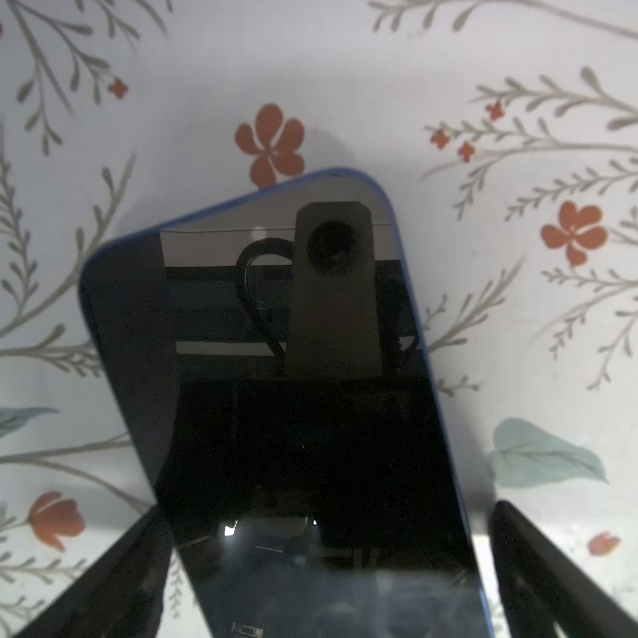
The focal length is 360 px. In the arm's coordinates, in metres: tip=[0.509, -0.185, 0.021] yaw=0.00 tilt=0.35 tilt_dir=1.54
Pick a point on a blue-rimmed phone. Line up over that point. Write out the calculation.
Blue-rimmed phone: pixel (288, 386)
Going straight down, the gripper lands at: (328, 521)
Gap right in the picture ≈ -0.010 m
Gap up in the picture ≈ 0.035 m
Picture right, in the arm's axes = (cos(yaw), sin(yaw)) = (cos(0.00), sin(0.00)) = (1.000, 0.000)
Picture up, in the arm's axes = (-sin(yaw), cos(yaw)) = (0.000, 1.000)
Move = gap right · picture right + gap up · picture up = -0.010 · (1.000, 0.000) + 0.035 · (0.000, 1.000) = (-0.010, 0.035) m
Target = tip + move = (0.509, -0.185) + (-0.010, 0.035) = (0.499, -0.150) m
Distance to move = √((-0.010)² + 0.035²) = 0.036 m
Lined up before moving (within 0.02 m)? 0.036 ≥ 0.02, so no
